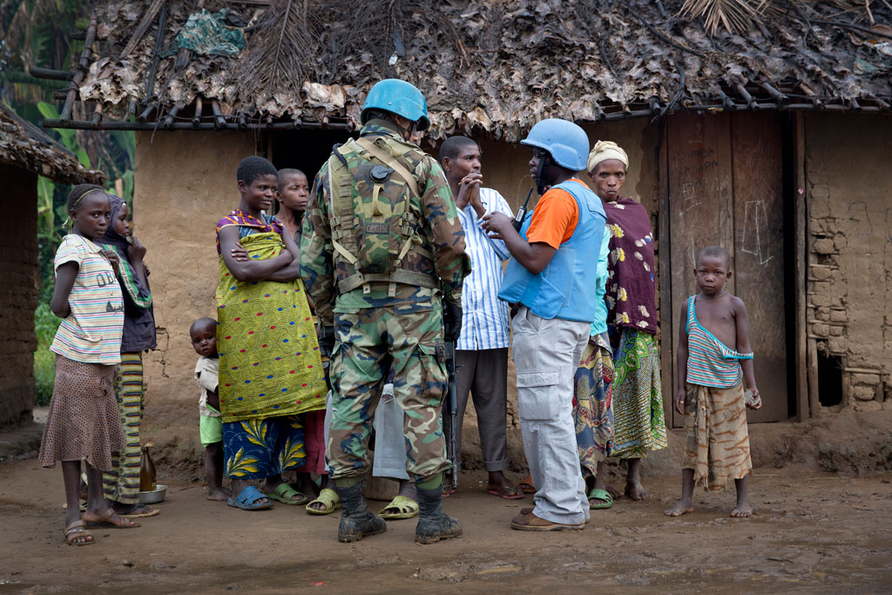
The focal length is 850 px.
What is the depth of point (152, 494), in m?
4.80
